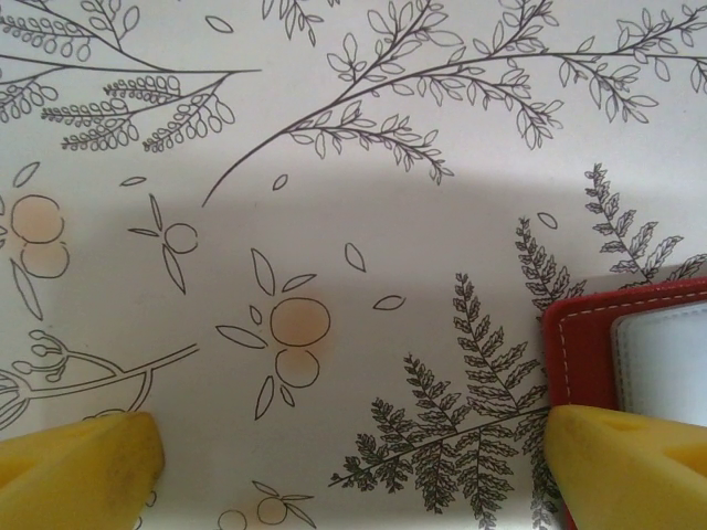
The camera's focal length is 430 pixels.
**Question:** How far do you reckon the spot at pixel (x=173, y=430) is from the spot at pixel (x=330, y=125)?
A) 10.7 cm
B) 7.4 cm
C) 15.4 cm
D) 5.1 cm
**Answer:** B

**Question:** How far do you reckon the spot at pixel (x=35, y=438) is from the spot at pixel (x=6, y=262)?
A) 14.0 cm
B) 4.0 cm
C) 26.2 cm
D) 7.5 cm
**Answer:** B

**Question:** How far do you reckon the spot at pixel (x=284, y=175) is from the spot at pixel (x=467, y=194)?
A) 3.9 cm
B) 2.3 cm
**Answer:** A

